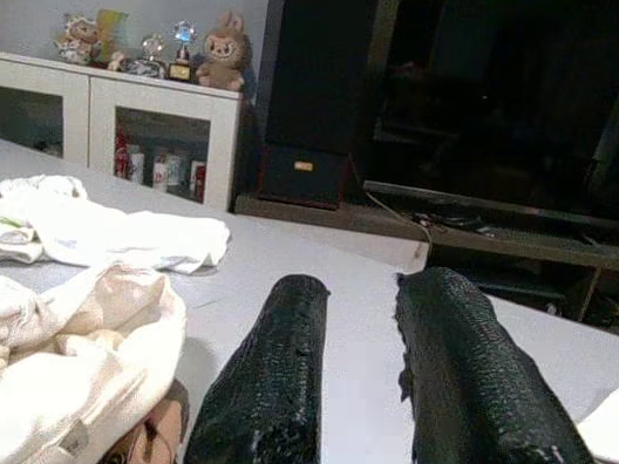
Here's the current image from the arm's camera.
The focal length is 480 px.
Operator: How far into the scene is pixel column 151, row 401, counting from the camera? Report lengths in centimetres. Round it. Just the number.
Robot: 23
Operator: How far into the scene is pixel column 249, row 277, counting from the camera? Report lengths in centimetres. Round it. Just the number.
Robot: 54
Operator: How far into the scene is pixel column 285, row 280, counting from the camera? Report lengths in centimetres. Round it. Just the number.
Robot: 9
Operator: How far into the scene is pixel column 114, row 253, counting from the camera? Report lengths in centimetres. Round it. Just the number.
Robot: 51
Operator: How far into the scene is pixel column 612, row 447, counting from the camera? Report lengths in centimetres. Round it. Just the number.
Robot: 31
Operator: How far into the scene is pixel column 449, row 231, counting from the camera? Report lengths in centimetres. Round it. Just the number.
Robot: 144
